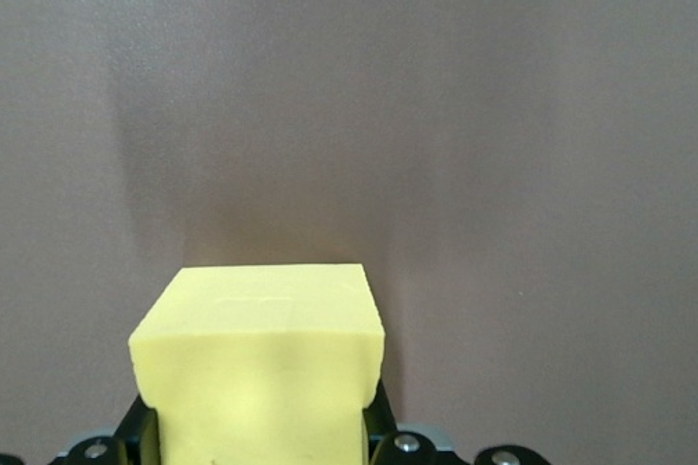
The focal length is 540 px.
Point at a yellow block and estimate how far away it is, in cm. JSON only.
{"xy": [258, 360], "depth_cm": 12.6}
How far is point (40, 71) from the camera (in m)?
0.176
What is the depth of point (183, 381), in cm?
12.7
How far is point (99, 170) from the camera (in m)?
0.181
